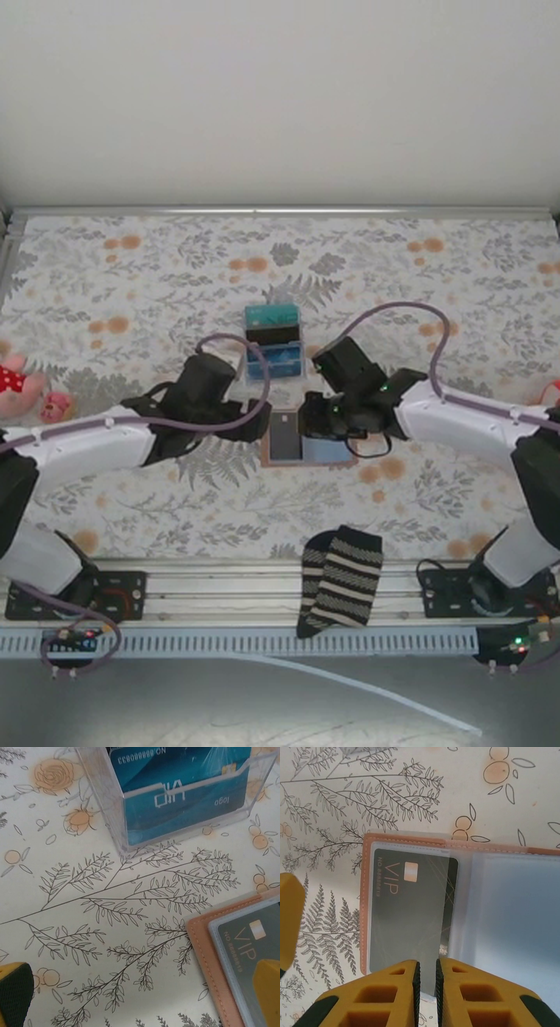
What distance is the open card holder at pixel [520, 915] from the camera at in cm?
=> Around 10.9 centimeters
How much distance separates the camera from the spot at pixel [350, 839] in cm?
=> Around 16.6 centimeters
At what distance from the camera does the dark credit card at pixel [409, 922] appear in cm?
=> Around 14.1 centimeters
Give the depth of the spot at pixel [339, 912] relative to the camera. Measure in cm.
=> Around 18.2 centimeters
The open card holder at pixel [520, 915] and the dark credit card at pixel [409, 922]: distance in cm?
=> Around 6.4 centimeters
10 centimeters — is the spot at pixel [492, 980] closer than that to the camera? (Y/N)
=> Y
